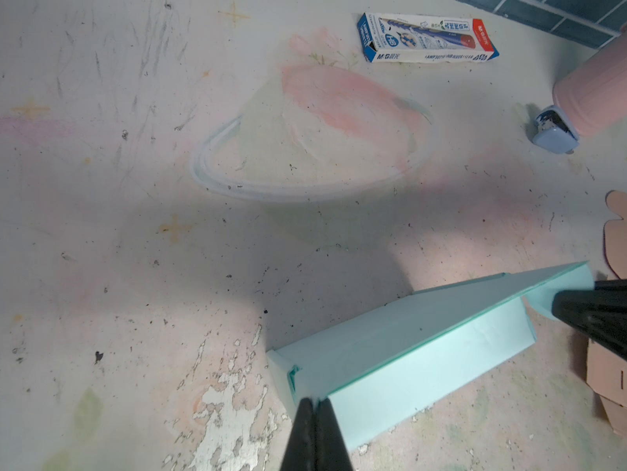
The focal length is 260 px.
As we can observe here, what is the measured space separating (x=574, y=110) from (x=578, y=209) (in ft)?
0.440

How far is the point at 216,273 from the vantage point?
8.59 inches

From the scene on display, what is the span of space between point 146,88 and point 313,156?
0.158 meters

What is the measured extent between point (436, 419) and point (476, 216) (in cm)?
20.9

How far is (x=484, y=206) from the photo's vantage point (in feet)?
1.049

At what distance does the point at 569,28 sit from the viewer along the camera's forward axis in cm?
48.9

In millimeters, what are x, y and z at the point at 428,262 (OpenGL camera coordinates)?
(121, -28, -278)

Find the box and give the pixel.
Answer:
(415,346)

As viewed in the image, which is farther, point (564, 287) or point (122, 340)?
point (122, 340)

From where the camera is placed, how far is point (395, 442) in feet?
0.723

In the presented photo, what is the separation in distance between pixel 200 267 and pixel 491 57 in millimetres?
452

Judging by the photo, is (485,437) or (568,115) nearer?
(485,437)

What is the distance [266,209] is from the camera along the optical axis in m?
0.245

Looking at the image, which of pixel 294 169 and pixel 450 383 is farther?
pixel 294 169

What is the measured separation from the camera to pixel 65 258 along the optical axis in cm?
19.3

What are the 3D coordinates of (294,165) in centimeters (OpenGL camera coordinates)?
(-2.0, 6.2, -26.4)

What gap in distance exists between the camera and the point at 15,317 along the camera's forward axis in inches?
6.94

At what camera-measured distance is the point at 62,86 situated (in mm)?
226
